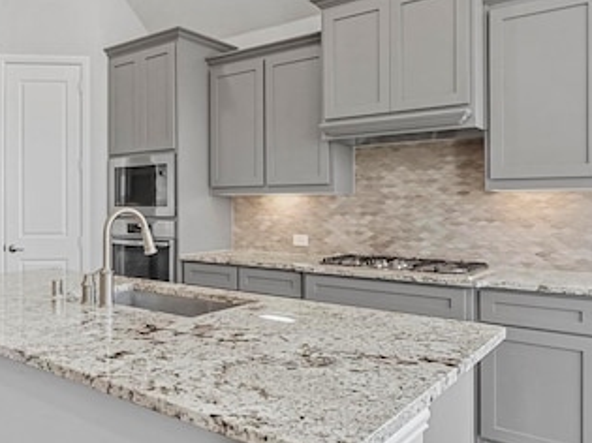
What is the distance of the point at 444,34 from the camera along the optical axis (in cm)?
309

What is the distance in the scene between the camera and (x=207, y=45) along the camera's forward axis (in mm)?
4144

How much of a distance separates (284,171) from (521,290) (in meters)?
1.63

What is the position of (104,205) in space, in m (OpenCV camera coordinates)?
(-1.54, -0.13, 4.33)

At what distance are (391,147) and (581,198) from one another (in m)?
1.08

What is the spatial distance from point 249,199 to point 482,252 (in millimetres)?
1711

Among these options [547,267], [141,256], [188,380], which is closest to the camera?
[188,380]

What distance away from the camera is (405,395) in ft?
3.84

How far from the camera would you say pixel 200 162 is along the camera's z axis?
4.09 metres

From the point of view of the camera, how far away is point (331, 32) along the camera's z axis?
3.41 m

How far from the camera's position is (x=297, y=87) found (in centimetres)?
377

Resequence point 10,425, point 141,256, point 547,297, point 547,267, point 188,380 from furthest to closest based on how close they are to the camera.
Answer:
point 141,256 > point 547,267 > point 547,297 > point 10,425 > point 188,380

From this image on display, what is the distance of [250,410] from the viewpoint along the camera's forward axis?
1058 mm

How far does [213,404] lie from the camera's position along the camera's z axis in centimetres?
107

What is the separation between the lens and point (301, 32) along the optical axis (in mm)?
4119

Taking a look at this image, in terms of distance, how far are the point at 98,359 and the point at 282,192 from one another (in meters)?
2.62

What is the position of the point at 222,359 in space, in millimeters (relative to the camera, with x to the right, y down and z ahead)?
(-185, 334, 1375)

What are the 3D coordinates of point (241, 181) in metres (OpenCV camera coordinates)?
(-0.41, -0.29, 4.02)

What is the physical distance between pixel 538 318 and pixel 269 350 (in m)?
1.80

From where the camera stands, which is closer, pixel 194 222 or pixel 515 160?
pixel 515 160

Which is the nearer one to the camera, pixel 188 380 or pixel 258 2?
pixel 188 380

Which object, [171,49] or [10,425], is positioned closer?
[10,425]

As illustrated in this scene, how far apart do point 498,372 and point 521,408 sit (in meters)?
0.18
